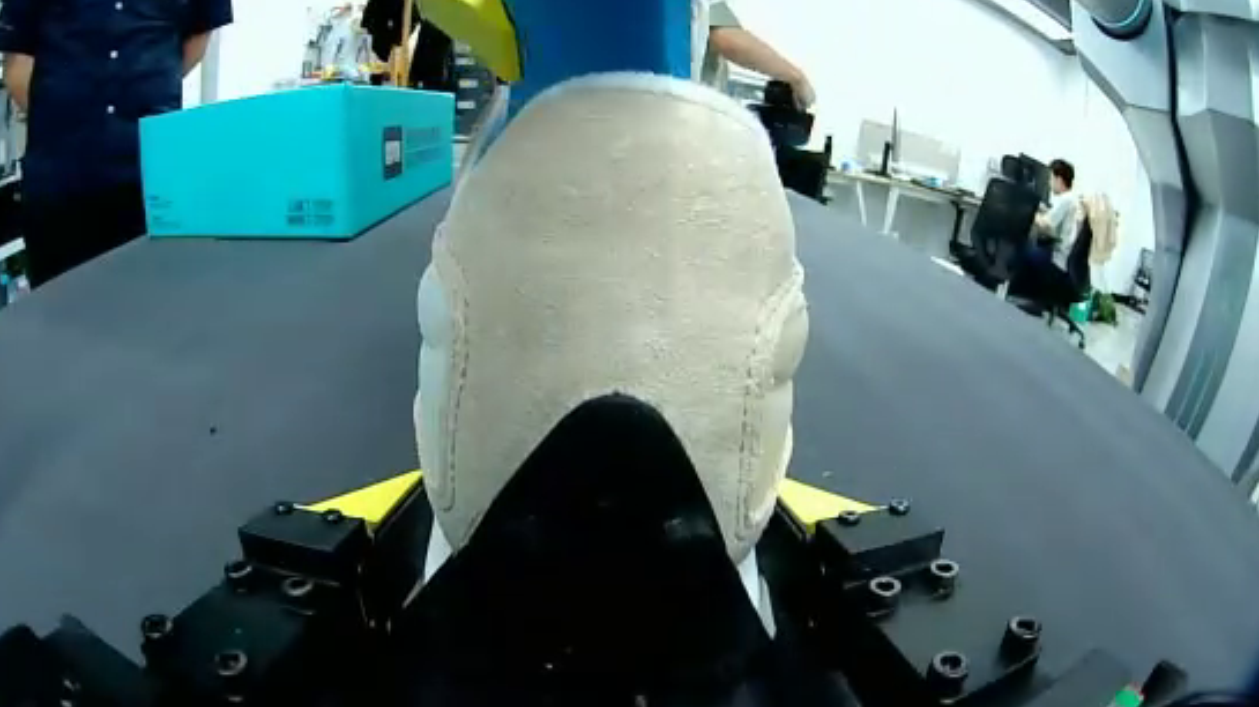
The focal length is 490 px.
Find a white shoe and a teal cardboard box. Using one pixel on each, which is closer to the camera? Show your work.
White shoe: pixel (615, 243), depth ≈ 7.1 cm
Teal cardboard box: pixel (329, 158), depth ≈ 36.6 cm
Comparison: 7.1 < 36.6
Closer to the camera: white shoe
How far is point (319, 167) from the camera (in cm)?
36.9
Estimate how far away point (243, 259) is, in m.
0.334
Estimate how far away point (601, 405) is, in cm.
6.8
